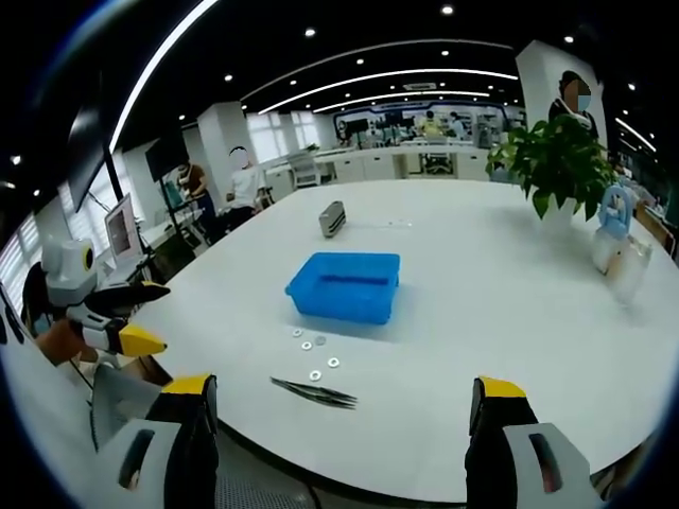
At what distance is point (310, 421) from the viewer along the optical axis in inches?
8.49

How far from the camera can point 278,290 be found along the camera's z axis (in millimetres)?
448

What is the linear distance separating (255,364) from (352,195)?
0.788 meters

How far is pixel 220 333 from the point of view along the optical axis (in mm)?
367

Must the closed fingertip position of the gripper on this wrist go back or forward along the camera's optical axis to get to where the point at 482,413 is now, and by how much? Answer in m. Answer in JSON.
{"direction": "back", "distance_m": 0.063}

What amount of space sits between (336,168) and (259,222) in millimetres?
2060

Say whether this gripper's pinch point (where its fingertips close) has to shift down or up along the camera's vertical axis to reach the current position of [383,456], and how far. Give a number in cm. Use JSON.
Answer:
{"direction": "down", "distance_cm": 12.9}

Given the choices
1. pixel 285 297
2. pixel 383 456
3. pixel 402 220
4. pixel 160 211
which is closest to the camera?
pixel 383 456

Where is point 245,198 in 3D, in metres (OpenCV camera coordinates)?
(-0.989, -0.723, 2.059)

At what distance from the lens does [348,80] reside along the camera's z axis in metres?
3.244

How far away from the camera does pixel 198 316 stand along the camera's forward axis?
0.423 meters

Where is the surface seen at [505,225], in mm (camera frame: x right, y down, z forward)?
(449, -122, 491)

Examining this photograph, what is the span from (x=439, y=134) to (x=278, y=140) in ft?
12.190

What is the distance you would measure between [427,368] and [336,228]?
1.486 feet

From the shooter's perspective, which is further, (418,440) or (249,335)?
(249,335)

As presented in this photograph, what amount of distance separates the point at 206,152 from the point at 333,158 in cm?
253.2

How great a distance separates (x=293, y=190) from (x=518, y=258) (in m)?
3.059

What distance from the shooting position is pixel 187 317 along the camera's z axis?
1.404 feet

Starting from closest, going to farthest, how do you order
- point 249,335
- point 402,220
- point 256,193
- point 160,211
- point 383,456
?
point 383,456 < point 249,335 < point 402,220 < point 256,193 < point 160,211

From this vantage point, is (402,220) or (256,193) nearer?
(402,220)

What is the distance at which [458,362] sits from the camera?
240mm

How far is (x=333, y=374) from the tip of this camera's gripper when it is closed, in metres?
0.161

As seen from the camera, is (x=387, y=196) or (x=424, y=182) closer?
(x=387, y=196)

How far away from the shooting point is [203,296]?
0.491m

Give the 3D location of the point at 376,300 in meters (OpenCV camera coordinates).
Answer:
(0.044, 0.041, 0.294)

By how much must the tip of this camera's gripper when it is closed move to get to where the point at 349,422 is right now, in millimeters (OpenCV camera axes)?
(4, 109, 83)

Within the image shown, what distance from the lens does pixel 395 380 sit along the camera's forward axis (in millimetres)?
244
